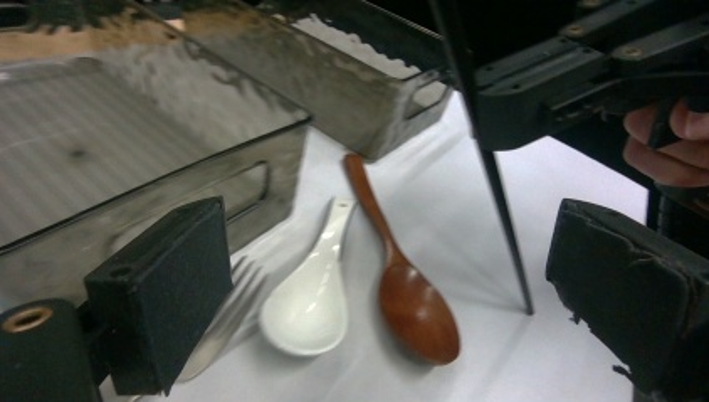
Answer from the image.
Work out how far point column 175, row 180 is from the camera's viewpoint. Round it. 0.15 metres
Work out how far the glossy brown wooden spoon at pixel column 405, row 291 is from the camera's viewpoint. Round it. 0.21 metres
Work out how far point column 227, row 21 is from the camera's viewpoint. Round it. 0.33 metres
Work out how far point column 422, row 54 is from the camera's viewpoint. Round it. 0.40 metres
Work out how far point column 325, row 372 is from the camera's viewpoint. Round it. 0.18 metres
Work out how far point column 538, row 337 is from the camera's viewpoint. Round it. 0.22 metres
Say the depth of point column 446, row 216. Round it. 0.29 metres
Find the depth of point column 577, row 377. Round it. 0.21 metres
